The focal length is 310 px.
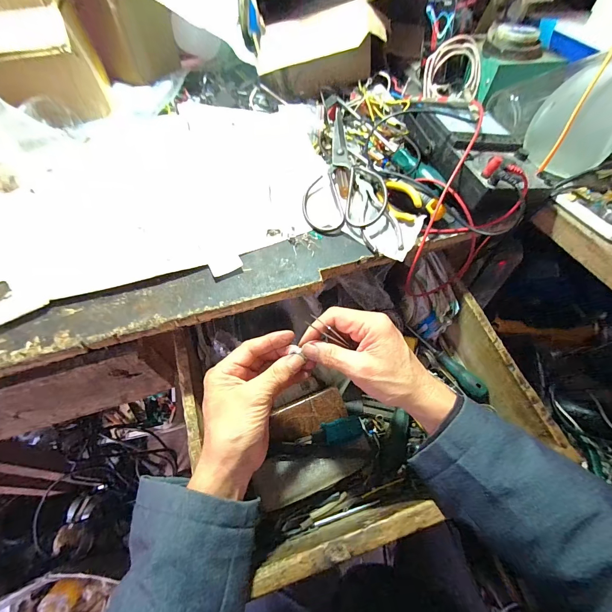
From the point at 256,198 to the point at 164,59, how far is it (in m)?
0.356

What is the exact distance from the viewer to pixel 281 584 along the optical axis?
0.924ft

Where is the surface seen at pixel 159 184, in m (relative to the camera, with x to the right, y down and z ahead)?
(-0.200, -0.165, 0.426)

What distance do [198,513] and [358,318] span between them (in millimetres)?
215

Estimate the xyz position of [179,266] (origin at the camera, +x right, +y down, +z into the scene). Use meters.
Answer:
(-0.141, -0.044, 0.349)

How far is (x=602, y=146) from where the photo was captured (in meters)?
0.356

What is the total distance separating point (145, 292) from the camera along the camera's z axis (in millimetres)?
335

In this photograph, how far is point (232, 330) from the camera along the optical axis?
454 millimetres

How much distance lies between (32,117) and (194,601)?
23.16 inches

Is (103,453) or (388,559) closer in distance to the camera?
(388,559)

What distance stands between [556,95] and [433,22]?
0.716 ft

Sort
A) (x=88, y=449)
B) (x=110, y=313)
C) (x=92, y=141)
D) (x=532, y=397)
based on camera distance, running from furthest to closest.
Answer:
(x=88, y=449) → (x=92, y=141) → (x=532, y=397) → (x=110, y=313)

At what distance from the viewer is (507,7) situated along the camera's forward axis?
0.444m

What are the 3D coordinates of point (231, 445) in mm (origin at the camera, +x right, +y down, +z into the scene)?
(-64, 121, 271)

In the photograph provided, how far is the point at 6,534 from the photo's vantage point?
83.3cm

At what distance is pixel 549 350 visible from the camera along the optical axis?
0.636 meters

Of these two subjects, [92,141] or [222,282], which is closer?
[222,282]

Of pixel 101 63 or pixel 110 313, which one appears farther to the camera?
pixel 101 63

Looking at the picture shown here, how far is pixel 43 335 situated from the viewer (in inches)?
12.05

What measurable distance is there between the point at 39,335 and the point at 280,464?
29.2 cm

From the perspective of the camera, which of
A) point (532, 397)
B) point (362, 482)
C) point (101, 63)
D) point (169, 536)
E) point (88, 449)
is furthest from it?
point (88, 449)

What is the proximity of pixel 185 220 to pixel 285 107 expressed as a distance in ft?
0.763

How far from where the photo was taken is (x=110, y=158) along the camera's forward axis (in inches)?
17.85
